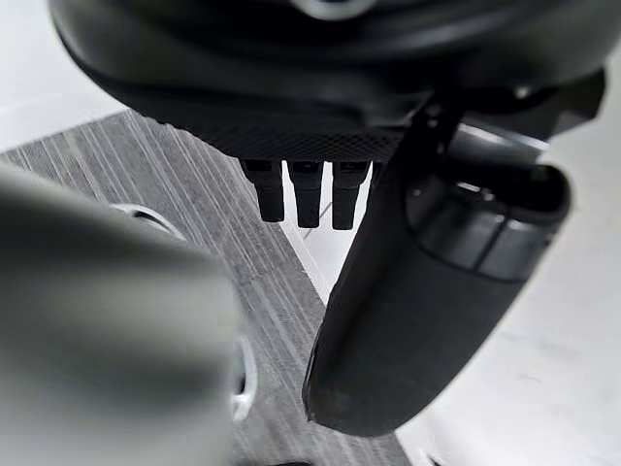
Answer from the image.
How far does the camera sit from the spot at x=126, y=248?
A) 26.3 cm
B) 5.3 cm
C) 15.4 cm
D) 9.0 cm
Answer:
D
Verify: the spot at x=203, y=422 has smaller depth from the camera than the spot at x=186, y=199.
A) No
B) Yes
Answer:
B
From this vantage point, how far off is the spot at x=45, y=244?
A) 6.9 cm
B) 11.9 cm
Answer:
A
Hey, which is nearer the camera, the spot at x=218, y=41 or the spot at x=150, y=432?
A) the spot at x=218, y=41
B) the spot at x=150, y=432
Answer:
A
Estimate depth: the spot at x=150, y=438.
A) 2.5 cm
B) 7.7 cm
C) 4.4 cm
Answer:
B
